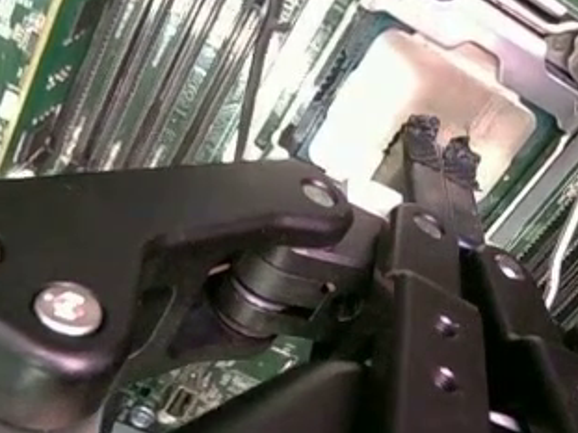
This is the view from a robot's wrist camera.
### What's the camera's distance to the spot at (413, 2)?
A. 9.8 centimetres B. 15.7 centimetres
B

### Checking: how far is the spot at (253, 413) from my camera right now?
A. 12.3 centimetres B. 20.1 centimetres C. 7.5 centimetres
C

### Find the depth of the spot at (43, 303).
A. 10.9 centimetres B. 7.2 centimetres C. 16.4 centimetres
B

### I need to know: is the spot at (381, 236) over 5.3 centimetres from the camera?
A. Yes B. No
A

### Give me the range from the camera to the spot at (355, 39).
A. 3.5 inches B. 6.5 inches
B

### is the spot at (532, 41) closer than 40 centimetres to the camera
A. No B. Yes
B

